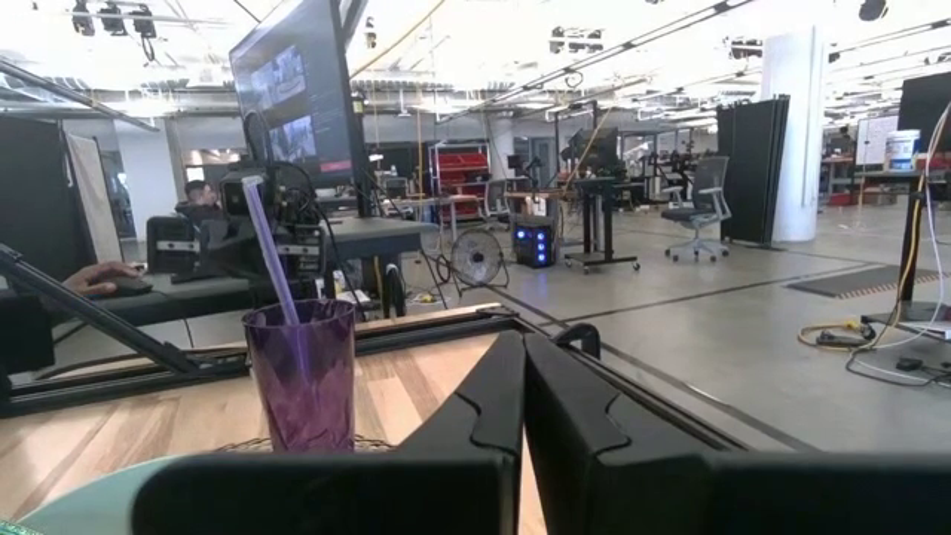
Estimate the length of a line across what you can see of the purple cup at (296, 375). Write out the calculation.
Actual size ≈ 7.6 cm
Edge pixels: (254, 375), (352, 375)
Size in pixels = 352 − 254 = 98 px
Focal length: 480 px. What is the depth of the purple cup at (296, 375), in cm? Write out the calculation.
Depth = focal length × actual size ÷ size in pixels = 480 × 7.6 ÷ 98 = 37.2 cm
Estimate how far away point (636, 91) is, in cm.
607.5
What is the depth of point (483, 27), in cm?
567.4
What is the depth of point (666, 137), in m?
6.235
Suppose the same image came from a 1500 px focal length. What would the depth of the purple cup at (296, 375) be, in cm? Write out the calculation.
Depth = focal length × actual size ÷ size in pixels = 1500 × 7.6 ÷ 98 = 116.3 cm
